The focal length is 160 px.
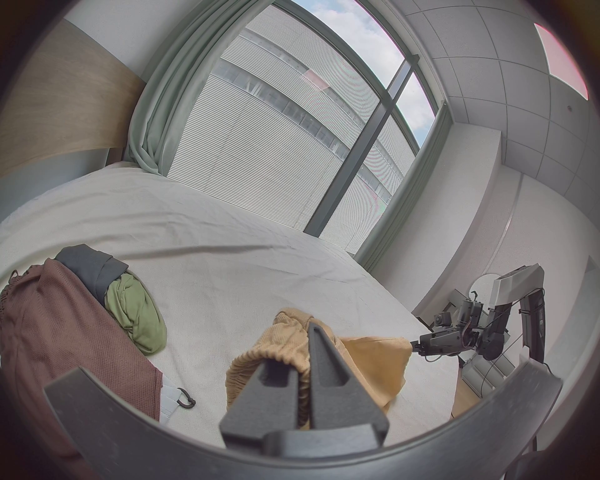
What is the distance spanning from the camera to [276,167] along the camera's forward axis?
117.7 centimetres

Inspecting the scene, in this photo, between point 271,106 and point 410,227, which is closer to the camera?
point 271,106

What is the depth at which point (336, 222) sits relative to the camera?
160.6 centimetres

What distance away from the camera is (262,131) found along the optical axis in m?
0.998

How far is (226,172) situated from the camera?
1032 millimetres

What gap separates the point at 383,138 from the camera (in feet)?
4.535

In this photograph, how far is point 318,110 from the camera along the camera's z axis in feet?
3.546

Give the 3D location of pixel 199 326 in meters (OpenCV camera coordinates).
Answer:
(-0.185, 0.161, 0.251)

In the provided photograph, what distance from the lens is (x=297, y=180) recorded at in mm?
1308

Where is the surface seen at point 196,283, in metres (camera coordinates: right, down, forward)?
(-0.238, 0.101, 0.331)

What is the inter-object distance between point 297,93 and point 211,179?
89.5 cm

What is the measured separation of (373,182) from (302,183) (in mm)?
806

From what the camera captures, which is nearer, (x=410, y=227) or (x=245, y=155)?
(x=245, y=155)

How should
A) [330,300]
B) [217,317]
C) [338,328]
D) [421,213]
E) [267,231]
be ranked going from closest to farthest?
[217,317], [338,328], [330,300], [267,231], [421,213]

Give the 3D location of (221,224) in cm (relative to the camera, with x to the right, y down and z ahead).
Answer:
(-34.3, -7.0, 67.5)

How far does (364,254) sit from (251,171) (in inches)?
59.52

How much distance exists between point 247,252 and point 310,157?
1.038m

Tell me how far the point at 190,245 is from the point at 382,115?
1.833 m

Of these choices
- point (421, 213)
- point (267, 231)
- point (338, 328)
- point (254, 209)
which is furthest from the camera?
point (421, 213)

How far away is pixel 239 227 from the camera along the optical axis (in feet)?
2.461

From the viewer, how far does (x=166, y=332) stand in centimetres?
19.5

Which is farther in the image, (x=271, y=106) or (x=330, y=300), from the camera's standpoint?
(x=271, y=106)

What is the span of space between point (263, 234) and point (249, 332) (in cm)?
58.5
